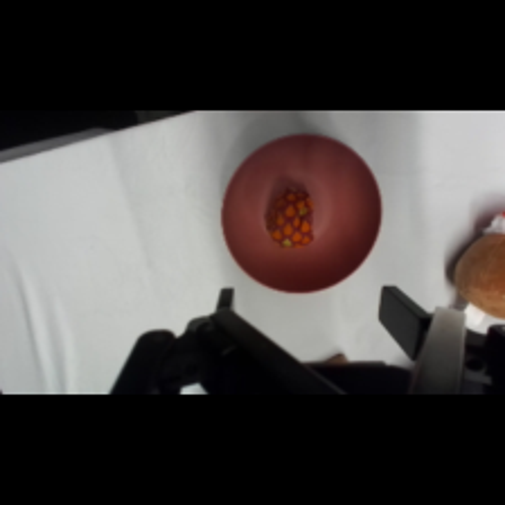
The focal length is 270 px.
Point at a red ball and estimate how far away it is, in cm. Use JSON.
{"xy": [291, 217], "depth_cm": 29.9}
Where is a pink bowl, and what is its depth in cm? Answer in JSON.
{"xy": [251, 231], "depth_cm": 34.7}
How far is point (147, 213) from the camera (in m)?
0.360
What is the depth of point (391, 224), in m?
0.349
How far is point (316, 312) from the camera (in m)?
0.385
